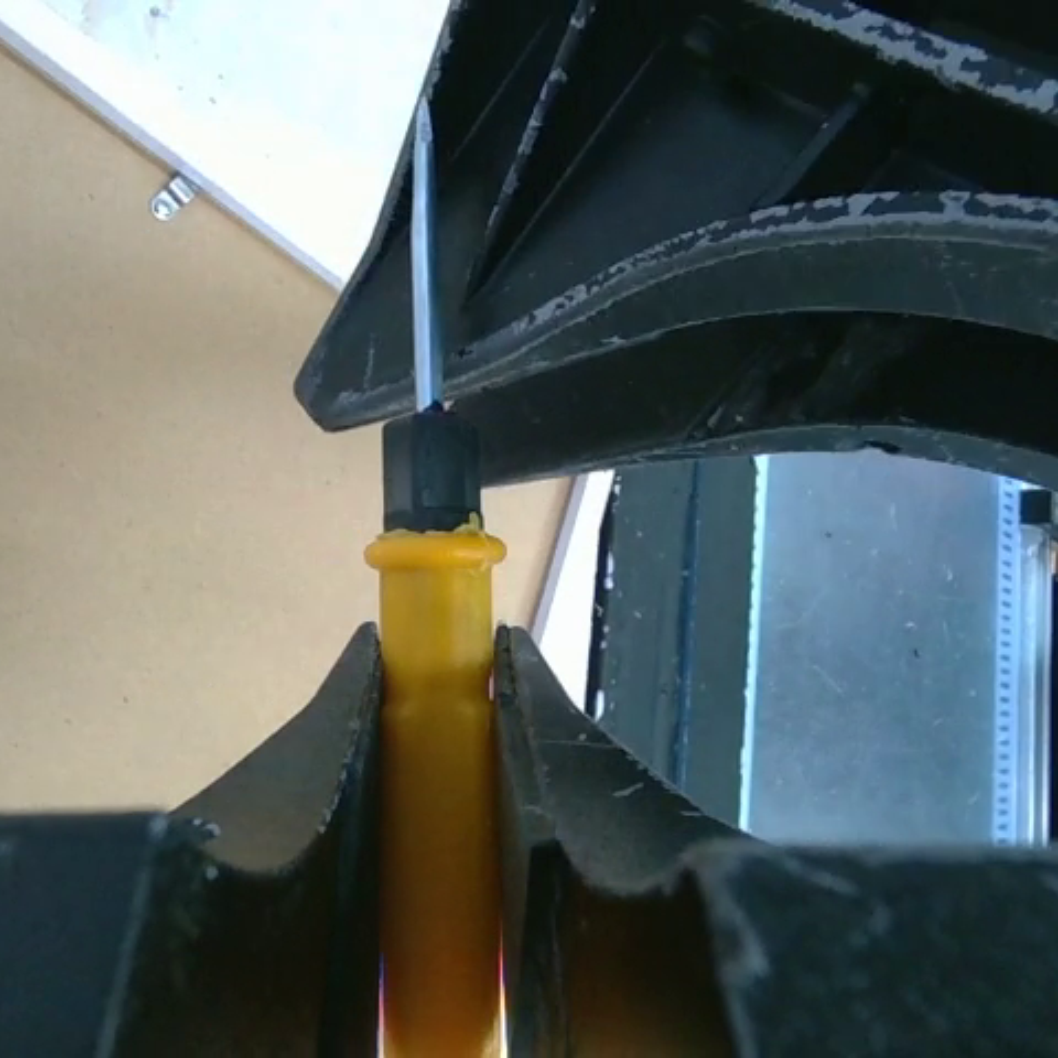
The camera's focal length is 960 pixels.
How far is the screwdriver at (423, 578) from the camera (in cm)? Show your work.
Real size ~ 1.5 cm
Edges: (380, 578), (490, 578)
Size in the image = 490 - 380 = 110 px
Distance from the camera = focal length * real size / size in the image = 960 * 1.5 / 110 = 13.1 cm
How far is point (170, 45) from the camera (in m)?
0.32
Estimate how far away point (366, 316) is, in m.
0.15
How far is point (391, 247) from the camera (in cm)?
15.0
